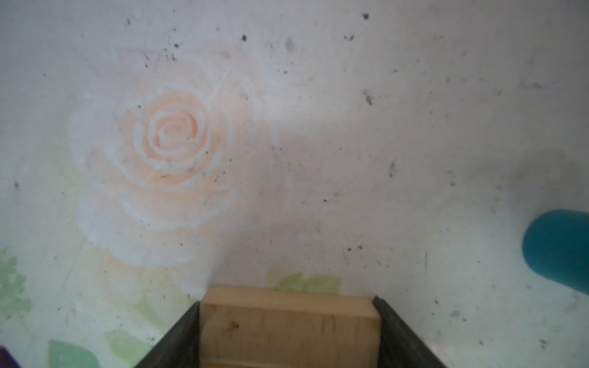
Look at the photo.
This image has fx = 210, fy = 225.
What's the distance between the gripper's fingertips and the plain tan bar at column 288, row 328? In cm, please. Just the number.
1.0
